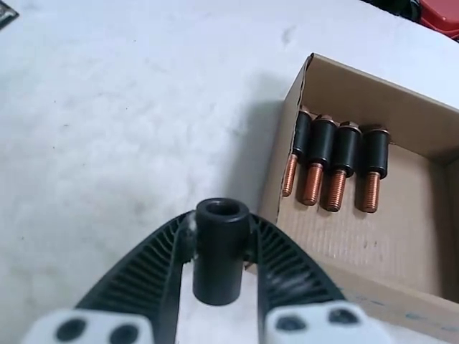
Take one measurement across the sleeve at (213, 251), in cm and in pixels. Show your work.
True span ≈ 2.0 cm
Edge pixels: (195, 251), (245, 252)
Span in pixels = √((245 - 195)² + (252 - 251)²) = 50 px
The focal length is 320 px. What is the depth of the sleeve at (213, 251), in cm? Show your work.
Depth = focal length · true span / span in pixels = 320 · 2.0 / 50 = 12.8 cm
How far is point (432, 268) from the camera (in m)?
0.23
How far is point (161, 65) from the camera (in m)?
0.25
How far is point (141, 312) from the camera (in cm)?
8.0
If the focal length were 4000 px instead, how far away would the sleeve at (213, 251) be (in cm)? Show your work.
Depth = focal length · true span / span in pixels = 4000 · 2.0 / 50 = 160.0 cm
